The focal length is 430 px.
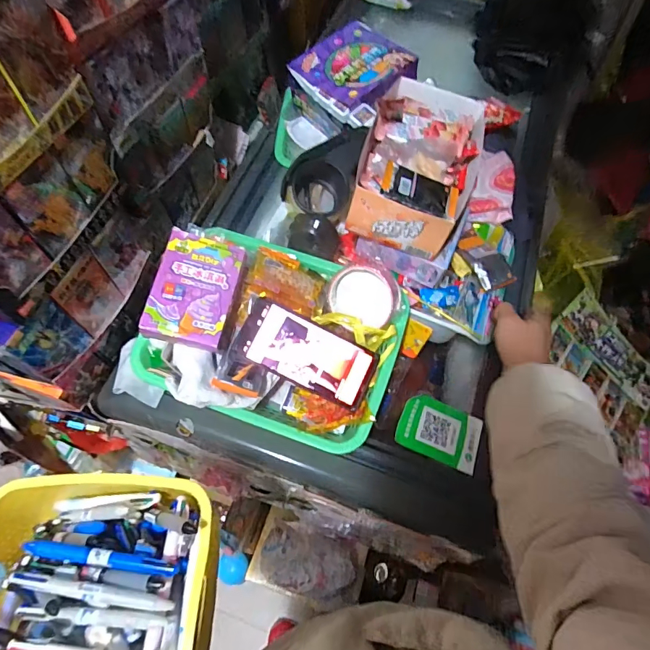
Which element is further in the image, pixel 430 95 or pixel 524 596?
pixel 430 95

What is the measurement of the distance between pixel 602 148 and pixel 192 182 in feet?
3.838

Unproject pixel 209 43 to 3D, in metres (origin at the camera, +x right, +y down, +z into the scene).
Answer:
(-0.175, -0.427, 0.644)

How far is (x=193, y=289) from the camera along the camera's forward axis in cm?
48.3

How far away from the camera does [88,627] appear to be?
0.345 meters

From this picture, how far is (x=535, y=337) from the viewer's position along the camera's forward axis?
1.035 meters

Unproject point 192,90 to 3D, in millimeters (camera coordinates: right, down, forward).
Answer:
(-191, -337, 613)

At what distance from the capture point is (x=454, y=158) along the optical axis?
1.741ft

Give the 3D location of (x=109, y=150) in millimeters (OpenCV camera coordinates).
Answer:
(-252, -205, 498)

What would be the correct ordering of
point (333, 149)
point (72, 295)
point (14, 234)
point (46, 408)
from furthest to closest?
point (46, 408)
point (333, 149)
point (72, 295)
point (14, 234)

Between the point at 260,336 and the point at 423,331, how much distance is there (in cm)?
23.7

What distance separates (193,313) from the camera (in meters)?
0.472

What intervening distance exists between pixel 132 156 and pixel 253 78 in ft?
1.252

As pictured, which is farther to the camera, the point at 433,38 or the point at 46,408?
the point at 433,38

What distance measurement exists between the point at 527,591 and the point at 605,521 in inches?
3.21

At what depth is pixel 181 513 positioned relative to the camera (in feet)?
1.280

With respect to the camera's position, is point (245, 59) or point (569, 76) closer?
point (245, 59)

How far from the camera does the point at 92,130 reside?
467 mm

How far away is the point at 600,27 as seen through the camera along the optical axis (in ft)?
3.215

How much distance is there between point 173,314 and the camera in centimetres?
46.8

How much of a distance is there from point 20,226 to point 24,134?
86mm

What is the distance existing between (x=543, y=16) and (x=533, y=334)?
0.681 metres

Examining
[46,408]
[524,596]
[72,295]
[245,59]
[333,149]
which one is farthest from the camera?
[245,59]
